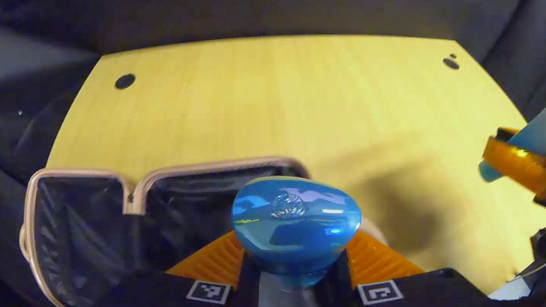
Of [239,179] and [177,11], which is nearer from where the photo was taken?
[239,179]

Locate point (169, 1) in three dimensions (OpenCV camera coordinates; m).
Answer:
(-0.217, -0.319, 0.367)

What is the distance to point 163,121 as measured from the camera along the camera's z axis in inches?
17.08

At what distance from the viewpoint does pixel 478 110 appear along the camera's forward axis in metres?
0.455

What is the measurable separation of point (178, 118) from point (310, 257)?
0.416m

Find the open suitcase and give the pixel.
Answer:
(75, 190)

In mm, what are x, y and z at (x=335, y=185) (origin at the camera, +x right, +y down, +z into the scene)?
(96, 58, 377)

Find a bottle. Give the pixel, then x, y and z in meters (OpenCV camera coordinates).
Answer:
(296, 226), at (0.007, 0.029, 0.085)

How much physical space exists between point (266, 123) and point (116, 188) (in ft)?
0.916

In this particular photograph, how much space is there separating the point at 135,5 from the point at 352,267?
562 mm

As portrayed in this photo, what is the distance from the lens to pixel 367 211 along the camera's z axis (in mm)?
353

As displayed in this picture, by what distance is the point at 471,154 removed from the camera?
1.296 feet

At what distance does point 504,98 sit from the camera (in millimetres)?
477

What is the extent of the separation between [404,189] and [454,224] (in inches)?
4.92

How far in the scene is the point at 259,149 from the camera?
0.409m

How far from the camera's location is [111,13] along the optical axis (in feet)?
1.205

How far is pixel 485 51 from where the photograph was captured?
0.596 metres

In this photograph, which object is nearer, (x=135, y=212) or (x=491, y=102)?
(x=135, y=212)

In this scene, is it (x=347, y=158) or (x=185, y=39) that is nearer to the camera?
(x=347, y=158)
